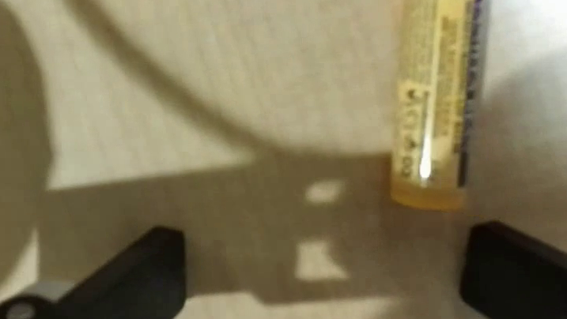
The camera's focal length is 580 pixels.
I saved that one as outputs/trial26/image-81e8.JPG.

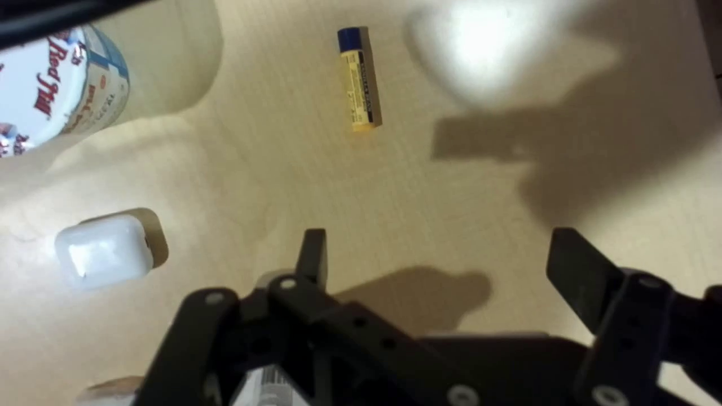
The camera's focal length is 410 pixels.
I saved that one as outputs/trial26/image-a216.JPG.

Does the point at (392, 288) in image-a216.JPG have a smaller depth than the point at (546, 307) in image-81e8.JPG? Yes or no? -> no
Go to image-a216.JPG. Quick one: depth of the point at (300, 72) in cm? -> 28.5
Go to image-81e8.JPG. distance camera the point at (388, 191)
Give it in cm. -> 14.4
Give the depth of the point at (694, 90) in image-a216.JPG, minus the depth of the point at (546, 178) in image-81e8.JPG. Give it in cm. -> 18.1
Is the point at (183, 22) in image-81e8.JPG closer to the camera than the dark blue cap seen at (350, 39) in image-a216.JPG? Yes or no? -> yes
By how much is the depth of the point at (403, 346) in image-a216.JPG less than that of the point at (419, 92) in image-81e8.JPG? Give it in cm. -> 4.3
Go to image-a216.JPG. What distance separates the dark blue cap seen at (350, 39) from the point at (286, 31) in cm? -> 4.5
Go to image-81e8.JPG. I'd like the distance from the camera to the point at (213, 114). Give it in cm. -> 13.2
